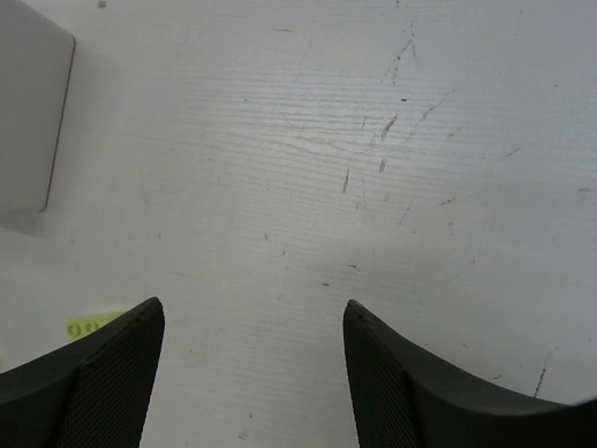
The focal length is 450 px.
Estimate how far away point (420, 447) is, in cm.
7.3
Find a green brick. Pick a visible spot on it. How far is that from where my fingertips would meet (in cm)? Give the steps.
Where the fingertips would meet: pixel (251, 310), depth ≈ 14.9 cm
Green brick: pixel (82, 323), depth ≈ 33.5 cm
Ahead = object depth - fingertip depth = 33.5 - 14.9 = 18.6 cm
Right of the fingertips ≈ -13.4 cm
Down from the fingertips ≈ 3.0 cm
Total distance = √(ahead² + right² + down²) = √(18.6² + (-13.4)² + 3.0²) = 23.1 cm
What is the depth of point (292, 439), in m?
0.314
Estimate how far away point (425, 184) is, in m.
0.283
